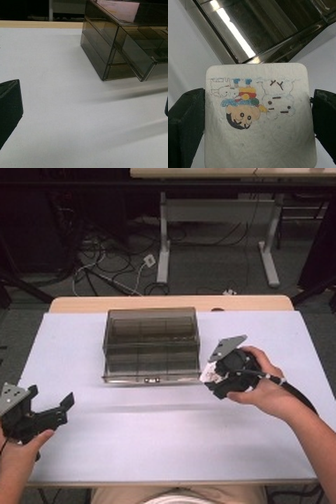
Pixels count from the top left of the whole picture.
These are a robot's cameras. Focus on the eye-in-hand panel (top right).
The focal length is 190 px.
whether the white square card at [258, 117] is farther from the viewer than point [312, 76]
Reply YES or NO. NO.
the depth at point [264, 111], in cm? 9.2 cm.
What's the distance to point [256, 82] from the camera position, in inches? 3.7 in.
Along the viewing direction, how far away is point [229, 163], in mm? 86 mm.
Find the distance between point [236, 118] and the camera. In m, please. 0.091 m.
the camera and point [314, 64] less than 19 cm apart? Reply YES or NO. NO.
